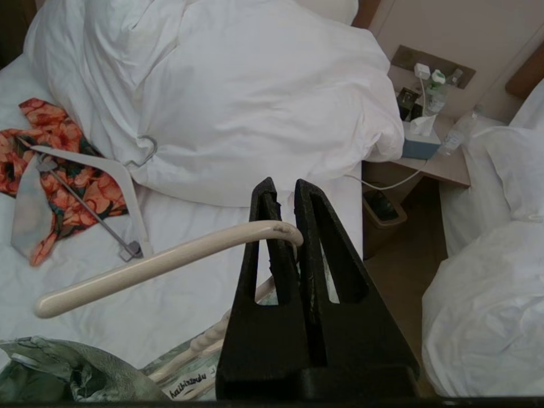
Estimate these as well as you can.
**Question:** How far is the surface at (247, 113) located from the surface at (135, 141)?
**Answer:** 0.28 metres

**Question:** Tell me which of the surface at (135, 141) and the surface at (414, 145) sits nearer to the lens.
**Answer:** The surface at (135, 141)

**Question:** Report the depth value at the surface at (247, 113).
**Answer:** 0.87 metres

**Question:** How far apart, point to point, are the surface at (414, 145) and the surface at (463, 187)?
**Answer:** 0.27 metres

